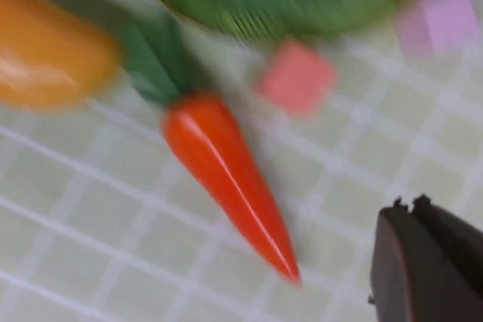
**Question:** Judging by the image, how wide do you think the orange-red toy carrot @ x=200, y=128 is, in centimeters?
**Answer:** approx. 3.8 cm

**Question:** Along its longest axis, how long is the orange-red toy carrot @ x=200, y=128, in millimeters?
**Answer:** approx. 182 mm

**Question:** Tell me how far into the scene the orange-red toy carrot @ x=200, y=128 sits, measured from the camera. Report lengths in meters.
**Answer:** approx. 0.309 m

